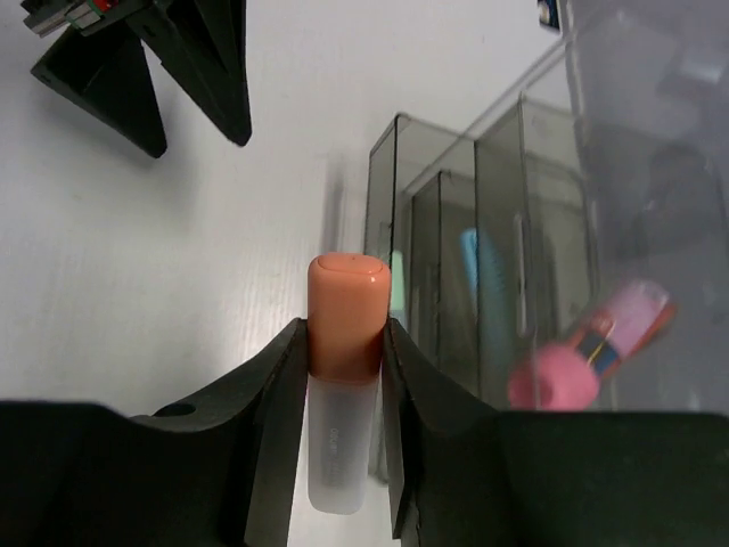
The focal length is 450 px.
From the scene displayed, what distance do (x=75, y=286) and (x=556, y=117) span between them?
13.61 inches

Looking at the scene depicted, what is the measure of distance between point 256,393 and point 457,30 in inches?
21.46

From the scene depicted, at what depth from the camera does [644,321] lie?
0.936 feet

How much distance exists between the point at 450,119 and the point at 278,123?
0.615ft

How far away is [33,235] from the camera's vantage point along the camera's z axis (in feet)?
0.995

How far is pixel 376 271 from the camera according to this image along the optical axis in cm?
12.4

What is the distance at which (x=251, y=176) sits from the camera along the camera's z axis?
0.373 meters

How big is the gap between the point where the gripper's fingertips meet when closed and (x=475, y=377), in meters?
0.171

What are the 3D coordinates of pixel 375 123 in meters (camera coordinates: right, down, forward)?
(0.010, -0.153, 0.434)

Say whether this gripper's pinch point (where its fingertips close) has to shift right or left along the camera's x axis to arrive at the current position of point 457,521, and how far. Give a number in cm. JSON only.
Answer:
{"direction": "right", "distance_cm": 1.7}

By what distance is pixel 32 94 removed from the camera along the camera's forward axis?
1.068 ft

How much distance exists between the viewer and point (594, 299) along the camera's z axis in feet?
1.010

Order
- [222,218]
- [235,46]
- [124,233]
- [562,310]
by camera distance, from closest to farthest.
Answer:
[235,46], [562,310], [124,233], [222,218]

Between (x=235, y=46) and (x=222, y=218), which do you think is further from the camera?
(x=222, y=218)

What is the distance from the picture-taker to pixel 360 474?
16.5 centimetres

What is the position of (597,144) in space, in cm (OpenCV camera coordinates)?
(17.1, -10.0, 32.5)

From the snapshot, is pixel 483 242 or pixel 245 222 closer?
pixel 483 242

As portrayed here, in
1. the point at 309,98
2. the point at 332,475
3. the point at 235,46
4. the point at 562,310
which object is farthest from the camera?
the point at 309,98

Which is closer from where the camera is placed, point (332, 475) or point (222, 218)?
point (332, 475)

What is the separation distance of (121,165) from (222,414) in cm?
32.8

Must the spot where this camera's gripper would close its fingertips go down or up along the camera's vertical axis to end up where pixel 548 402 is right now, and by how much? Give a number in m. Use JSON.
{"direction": "down", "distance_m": 0.051}

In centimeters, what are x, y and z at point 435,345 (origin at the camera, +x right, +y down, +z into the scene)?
(5.7, 5.3, 36.3)

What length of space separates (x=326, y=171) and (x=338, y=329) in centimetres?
29.5

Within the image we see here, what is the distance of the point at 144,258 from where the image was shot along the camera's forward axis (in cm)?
32.6

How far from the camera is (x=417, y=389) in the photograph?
0.088 metres

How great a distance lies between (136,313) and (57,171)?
118 mm

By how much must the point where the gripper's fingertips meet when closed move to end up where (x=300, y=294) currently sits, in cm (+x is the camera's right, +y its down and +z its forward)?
(-4.6, -0.5, 21.4)
